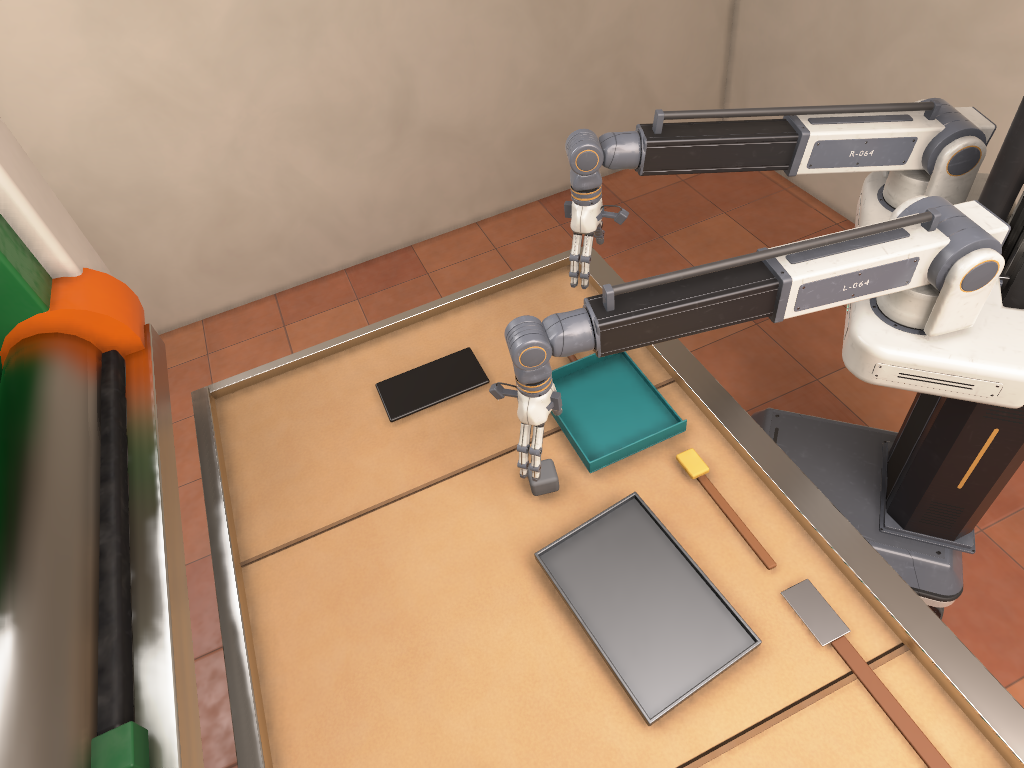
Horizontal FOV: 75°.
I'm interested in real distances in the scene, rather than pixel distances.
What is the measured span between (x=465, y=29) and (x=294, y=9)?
665 millimetres

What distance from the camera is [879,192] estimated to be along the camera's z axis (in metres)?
1.398

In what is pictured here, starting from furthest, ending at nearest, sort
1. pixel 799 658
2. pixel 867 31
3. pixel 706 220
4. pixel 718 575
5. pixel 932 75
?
pixel 706 220
pixel 867 31
pixel 932 75
pixel 718 575
pixel 799 658

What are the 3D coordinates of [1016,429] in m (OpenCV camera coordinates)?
(0.996, 0.090, 1.322)

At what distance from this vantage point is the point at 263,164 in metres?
2.722

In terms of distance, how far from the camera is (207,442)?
1.456m

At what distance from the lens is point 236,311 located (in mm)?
3069

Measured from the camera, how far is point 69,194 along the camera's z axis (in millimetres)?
2509

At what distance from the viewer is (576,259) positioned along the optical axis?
4.390ft

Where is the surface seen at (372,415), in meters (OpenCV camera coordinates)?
(-0.312, 0.070, 1.495)

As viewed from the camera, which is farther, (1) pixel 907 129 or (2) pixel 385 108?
(2) pixel 385 108

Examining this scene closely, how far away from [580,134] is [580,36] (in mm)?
2002

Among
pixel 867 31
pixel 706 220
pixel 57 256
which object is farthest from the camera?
pixel 706 220

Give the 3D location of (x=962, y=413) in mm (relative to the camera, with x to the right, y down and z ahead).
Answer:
(912, 60, 1355)

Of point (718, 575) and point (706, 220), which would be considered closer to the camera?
point (718, 575)

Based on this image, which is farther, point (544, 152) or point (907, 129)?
point (544, 152)

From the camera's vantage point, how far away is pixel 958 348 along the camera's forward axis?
1093mm

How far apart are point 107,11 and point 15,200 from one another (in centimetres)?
132.7

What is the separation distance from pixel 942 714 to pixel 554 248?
2428 millimetres

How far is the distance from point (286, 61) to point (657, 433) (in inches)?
82.69

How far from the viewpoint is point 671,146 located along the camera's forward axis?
120.3 cm

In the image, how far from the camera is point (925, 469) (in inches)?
59.56

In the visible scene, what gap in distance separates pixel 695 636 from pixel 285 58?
244.6 cm
